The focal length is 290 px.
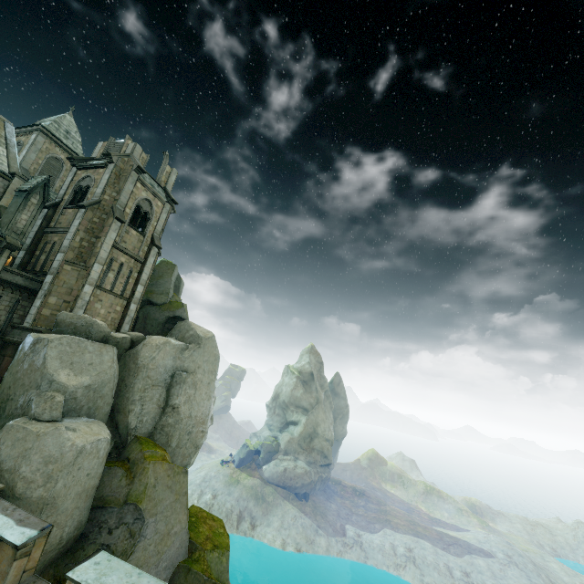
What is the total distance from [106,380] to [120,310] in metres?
7.54

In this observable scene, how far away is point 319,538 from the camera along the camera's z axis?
45188 mm

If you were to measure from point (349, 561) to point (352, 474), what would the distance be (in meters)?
31.5

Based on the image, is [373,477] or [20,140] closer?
[20,140]

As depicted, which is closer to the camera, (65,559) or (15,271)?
(65,559)

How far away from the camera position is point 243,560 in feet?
128

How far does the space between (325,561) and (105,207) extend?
53079mm

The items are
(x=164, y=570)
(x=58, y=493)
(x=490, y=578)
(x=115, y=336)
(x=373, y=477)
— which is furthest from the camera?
(x=373, y=477)

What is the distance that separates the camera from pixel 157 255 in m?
27.8

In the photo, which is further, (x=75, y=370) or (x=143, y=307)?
(x=143, y=307)

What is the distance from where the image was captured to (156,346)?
20953 mm

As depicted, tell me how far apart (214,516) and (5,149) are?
102 feet

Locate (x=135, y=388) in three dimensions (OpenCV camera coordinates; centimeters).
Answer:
(-1048, 644, 1955)

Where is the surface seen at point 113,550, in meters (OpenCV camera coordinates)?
(-9.07, 13.15, 14.84)

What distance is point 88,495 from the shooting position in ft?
48.4

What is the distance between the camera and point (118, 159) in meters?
23.3

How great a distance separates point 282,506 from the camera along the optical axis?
159 ft

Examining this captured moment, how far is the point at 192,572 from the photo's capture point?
52.9 ft

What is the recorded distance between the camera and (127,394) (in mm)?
19375

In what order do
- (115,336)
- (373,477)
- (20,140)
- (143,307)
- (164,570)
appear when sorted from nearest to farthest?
(164,570)
(115,336)
(143,307)
(20,140)
(373,477)

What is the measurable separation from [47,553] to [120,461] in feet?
16.2

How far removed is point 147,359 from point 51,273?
8.73m

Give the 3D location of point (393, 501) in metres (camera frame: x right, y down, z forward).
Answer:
(22.26, 45.81, 63.88)
